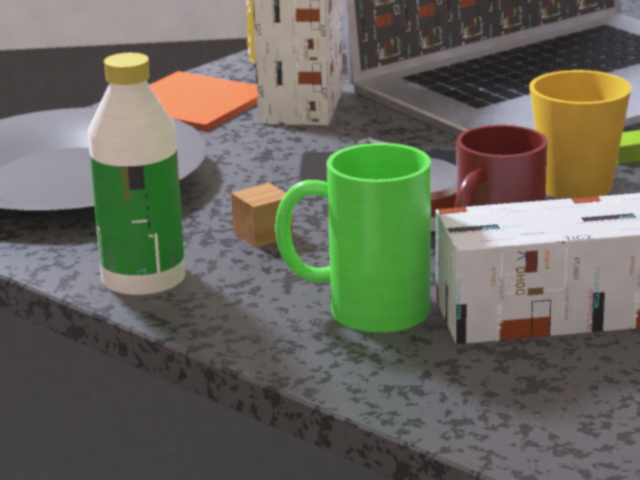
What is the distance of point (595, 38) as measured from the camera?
167.0cm

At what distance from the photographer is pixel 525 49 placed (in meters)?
1.644

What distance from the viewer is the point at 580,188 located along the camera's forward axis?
132.1cm

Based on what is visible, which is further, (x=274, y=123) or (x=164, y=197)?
(x=274, y=123)

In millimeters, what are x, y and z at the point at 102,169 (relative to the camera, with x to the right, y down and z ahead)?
(-151, -49, 1163)

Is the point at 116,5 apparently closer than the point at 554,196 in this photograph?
No

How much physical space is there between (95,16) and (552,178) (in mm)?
3075

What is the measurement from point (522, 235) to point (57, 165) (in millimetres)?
482

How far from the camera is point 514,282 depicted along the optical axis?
1.098 metres

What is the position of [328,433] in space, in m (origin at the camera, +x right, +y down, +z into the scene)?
(0.005, 0.121, 1.043)

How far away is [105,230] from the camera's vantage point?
3.886 feet

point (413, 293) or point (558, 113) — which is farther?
point (558, 113)

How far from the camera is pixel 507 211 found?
3.733 ft

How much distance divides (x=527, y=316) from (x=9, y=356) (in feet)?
5.807

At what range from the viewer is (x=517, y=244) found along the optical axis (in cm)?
108.8

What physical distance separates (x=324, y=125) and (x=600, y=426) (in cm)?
56.0

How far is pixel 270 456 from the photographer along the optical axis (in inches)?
96.19
